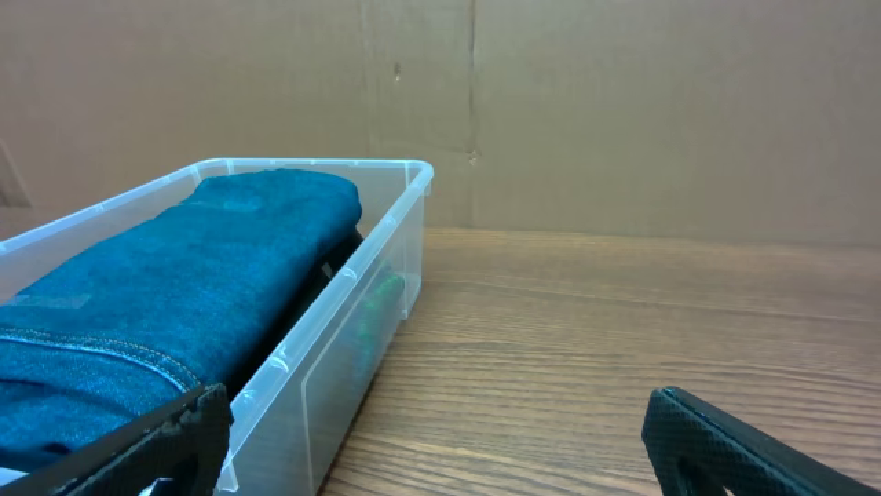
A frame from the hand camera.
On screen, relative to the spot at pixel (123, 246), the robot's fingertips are lower.
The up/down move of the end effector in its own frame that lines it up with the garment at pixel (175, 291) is 62 millimetres down.
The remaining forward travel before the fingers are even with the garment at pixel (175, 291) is 155 millimetres.
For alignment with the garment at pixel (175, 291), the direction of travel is left.
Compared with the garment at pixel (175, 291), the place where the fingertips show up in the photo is lower.
